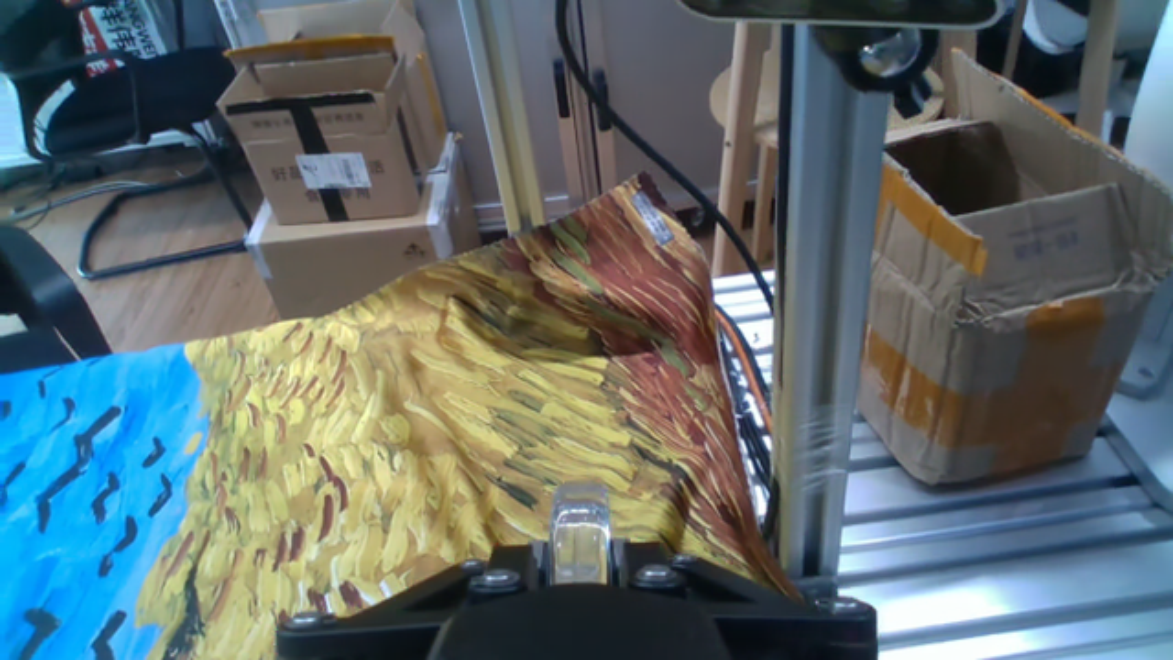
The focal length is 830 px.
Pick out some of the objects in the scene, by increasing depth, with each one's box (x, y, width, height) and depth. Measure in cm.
1. open cardboard box: [858, 53, 315, 431]; 43.9 cm
2. painted yellow cloth: [136, 178, 643, 480]; 59.6 cm
3. black office chair: [0, 226, 110, 148]; 123.4 cm
4. wooden stool: [709, 22, 235, 255]; 133.8 cm
5. open cardboard box: [218, 53, 204, 171]; 162.0 cm
6. black office chair: [0, 0, 251, 279]; 216.1 cm

